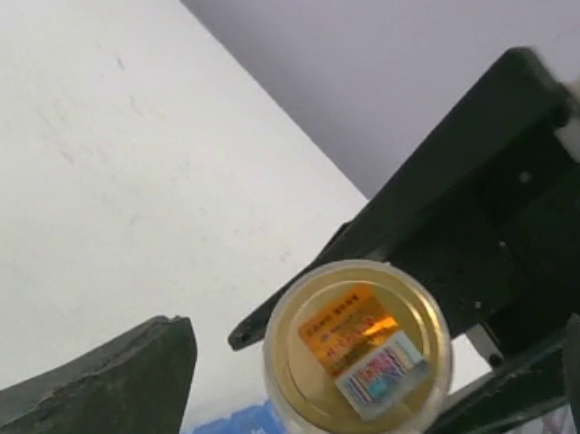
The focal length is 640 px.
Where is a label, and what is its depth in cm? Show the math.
Position in the image: (362, 346)
Edge pixels: (329, 305), (401, 399)
Span in pixels = sqrt((401 - 329)^2 + (399 - 305)^2) = 118 px
Actual span ≈ 2.4 cm
Depth = focal length * actual span / span in pixels = 640 * 2.4 / 118 = 13.0 cm
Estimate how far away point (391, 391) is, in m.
0.130
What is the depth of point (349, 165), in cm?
75.4
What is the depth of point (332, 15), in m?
0.701
